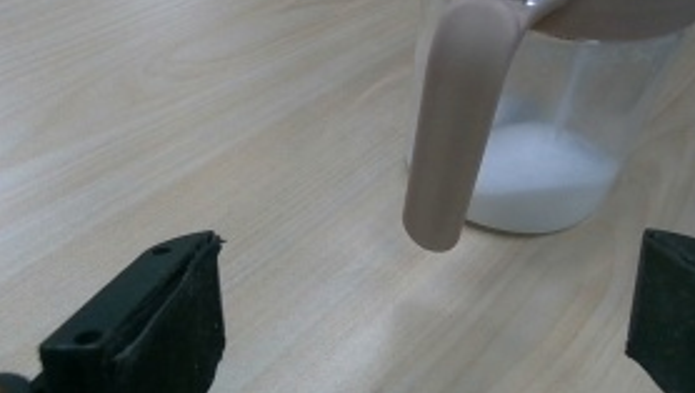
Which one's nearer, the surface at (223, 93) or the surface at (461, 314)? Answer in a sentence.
In this photo, of the surface at (223, 93) and the surface at (461, 314), the one closer to the camera is the surface at (461, 314).
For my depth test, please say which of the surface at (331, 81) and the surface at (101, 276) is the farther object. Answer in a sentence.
In terms of distance to the camera, between the surface at (331, 81) and the surface at (101, 276) the larger belongs to the surface at (331, 81).
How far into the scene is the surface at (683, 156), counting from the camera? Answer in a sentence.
The distance from the camera to the surface at (683, 156) is 8.6 inches.
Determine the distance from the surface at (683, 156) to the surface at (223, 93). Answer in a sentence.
Measured in 3D, the distance from the surface at (683, 156) to the surface at (223, 93) is 7.8 inches.
